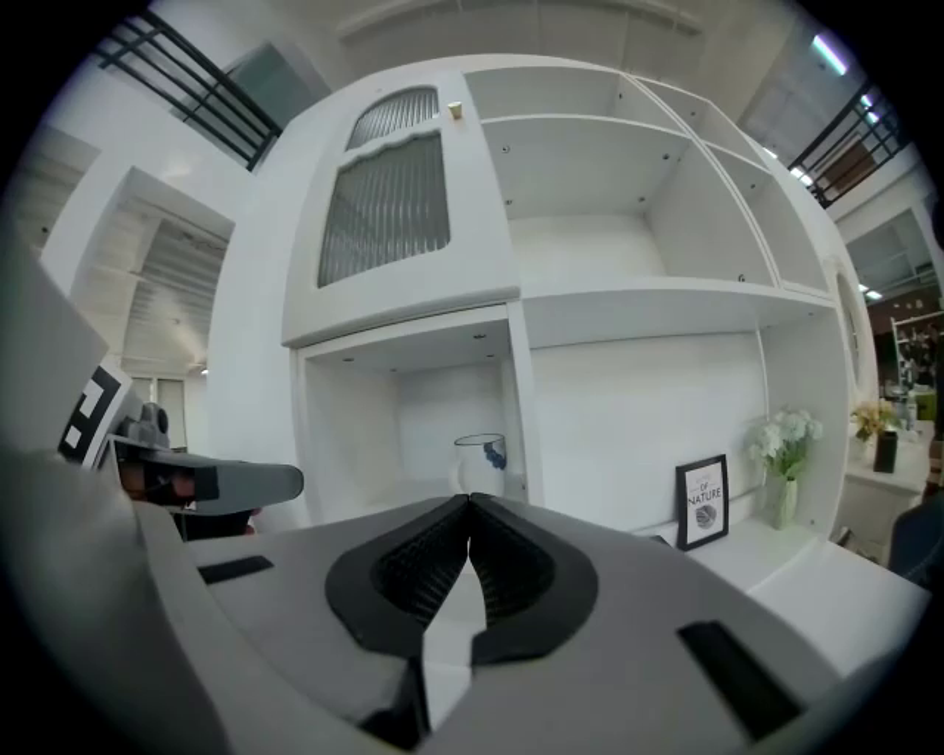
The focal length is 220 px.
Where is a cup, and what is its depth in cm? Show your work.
Pixel: (480, 462)
Edge pixels: (453, 465), (506, 465)
Size in pixels = 506 - 453 = 53 px
True size ≈ 7.6 cm
Depth = focal length · true size / size in pixels = 220 · 7.6 / 53 = 31.5 cm
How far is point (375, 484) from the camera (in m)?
0.355
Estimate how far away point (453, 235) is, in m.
0.199
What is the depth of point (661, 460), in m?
0.376
